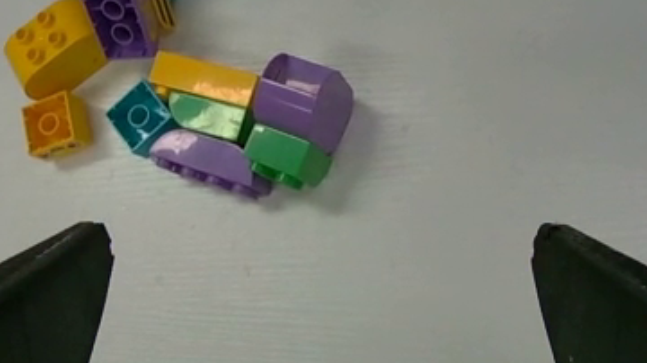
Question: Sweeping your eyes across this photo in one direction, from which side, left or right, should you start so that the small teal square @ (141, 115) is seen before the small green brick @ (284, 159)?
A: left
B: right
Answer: A

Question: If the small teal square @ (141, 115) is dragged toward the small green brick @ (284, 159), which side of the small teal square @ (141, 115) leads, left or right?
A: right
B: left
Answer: A

